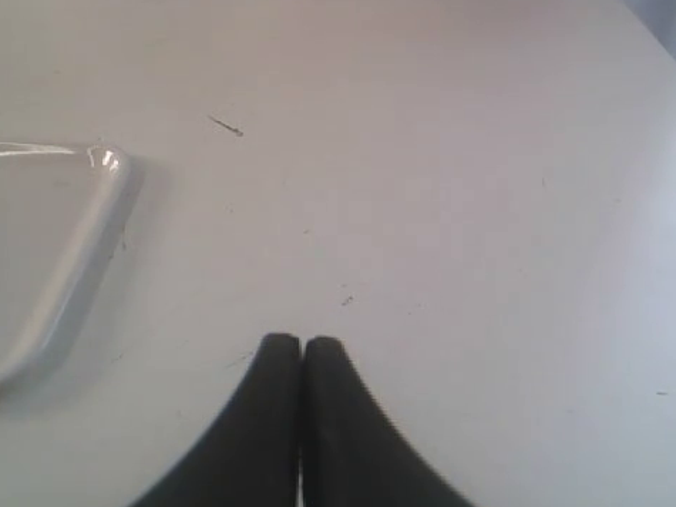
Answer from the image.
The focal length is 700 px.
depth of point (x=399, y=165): 44.1 cm
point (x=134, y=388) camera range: 31.0 cm
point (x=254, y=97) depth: 50.8 cm
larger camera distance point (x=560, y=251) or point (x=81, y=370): point (x=560, y=251)
